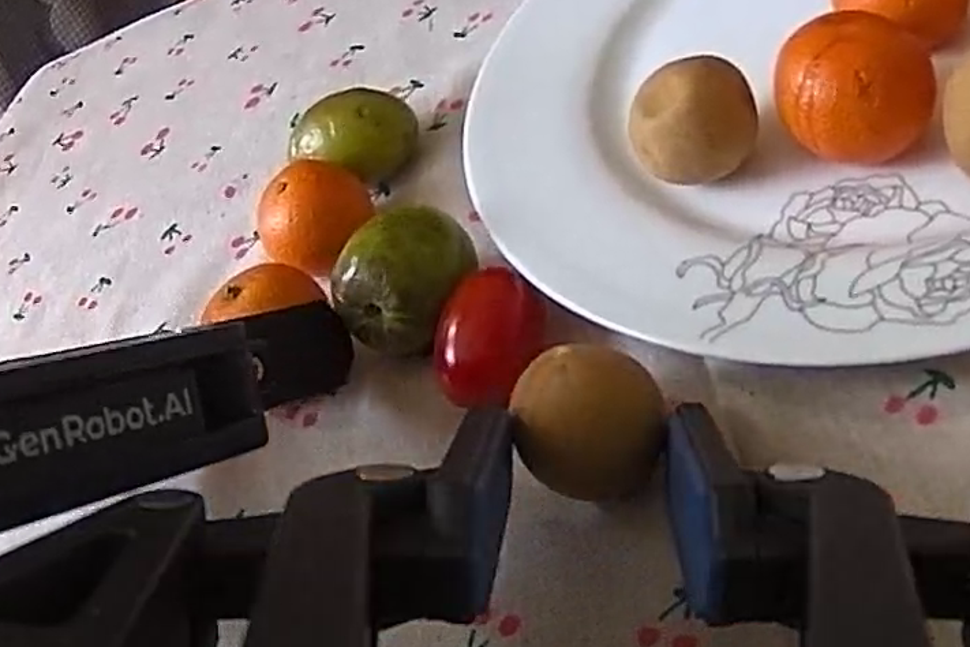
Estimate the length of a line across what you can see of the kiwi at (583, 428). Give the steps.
Physical span ≈ 2.2 cm
Opposite edges: (574, 499), (596, 343)
Span in pixels = √((596 - 574)² + (499 - 343)²) = 158 px
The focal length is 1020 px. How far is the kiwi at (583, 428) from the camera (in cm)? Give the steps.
Distance = focal length × physical span / span in pixels = 1020 × 2.2 / 158 = 14.2 cm
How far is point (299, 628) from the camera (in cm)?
6.8
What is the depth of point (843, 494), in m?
0.093
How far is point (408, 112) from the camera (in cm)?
26.5
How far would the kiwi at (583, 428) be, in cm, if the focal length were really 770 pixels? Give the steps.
Distance = focal length × physical span / span in pixels = 770 × 2.2 / 158 = 10.7 cm
